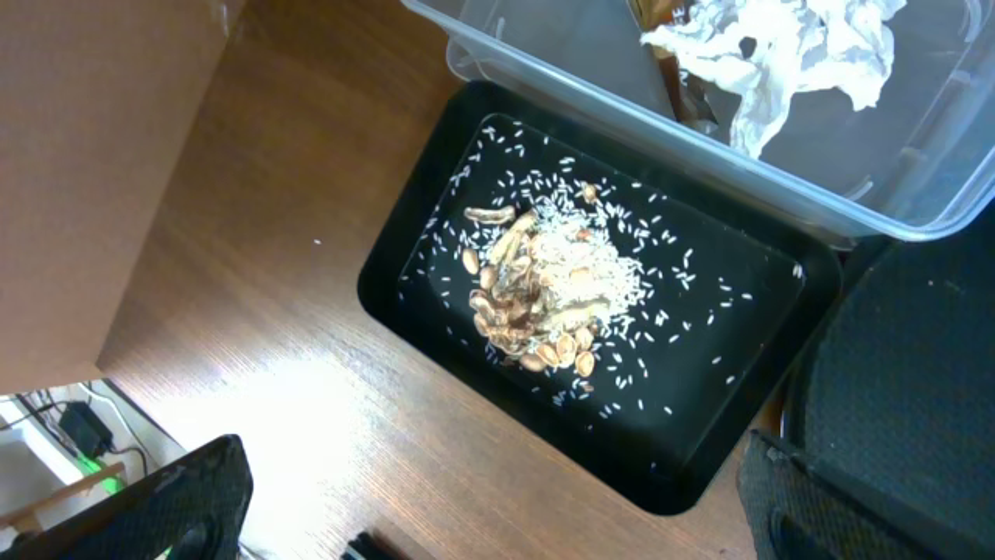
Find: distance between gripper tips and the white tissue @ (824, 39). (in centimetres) The white tissue @ (824, 39) is 30.8 cm away.
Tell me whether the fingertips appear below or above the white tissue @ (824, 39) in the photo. In the photo, the fingertips are below the white tissue @ (824, 39).
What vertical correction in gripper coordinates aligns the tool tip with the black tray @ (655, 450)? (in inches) Move 7.1 in down.
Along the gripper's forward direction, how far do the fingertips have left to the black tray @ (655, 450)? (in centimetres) 18.5 cm in the pointing direction.
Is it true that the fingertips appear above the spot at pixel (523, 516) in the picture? Yes.
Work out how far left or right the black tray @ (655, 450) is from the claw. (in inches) I'd say 4.2 in right.
